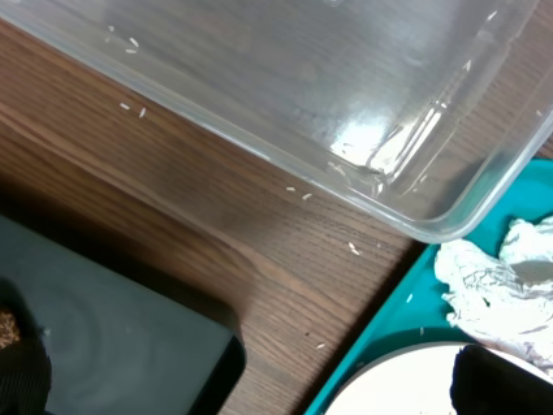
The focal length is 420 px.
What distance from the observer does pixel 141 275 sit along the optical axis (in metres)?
0.294

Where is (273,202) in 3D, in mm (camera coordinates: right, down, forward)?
(-2, -3, 286)

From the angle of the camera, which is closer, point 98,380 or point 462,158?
point 462,158

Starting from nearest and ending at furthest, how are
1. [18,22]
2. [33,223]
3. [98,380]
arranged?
[18,22]
[33,223]
[98,380]

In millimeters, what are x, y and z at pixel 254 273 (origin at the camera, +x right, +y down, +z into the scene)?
(-16, 47, 296)

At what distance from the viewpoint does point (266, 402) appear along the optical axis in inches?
12.56

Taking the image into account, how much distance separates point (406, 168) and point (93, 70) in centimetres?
21.2

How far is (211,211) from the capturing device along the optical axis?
0.940 feet

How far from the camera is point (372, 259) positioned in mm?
295

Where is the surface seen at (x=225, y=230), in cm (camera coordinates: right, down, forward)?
(-3.5, 1.6, 29.0)

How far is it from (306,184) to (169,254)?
0.350 ft

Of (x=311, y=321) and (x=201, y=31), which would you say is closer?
(x=201, y=31)

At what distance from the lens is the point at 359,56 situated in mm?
264

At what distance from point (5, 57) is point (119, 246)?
14.3 centimetres

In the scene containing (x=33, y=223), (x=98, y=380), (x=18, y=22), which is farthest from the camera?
(x=98, y=380)

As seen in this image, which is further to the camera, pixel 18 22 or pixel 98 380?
pixel 98 380

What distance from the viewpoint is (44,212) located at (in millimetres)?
285

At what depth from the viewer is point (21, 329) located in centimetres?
30.1

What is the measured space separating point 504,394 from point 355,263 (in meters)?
0.217

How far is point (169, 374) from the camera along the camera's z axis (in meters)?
0.311

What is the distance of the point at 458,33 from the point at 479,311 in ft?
0.573

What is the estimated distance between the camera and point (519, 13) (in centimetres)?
26.1

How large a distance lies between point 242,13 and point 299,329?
0.708ft
